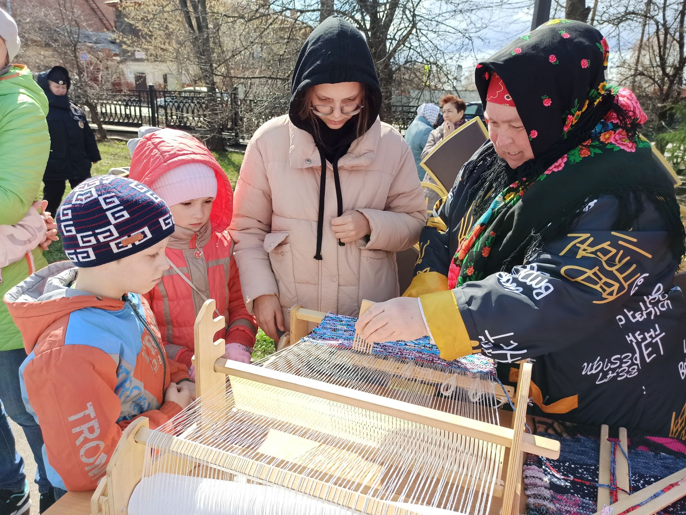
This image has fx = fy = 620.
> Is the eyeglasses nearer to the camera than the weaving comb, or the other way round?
weaving comb
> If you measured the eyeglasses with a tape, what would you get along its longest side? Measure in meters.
0.13
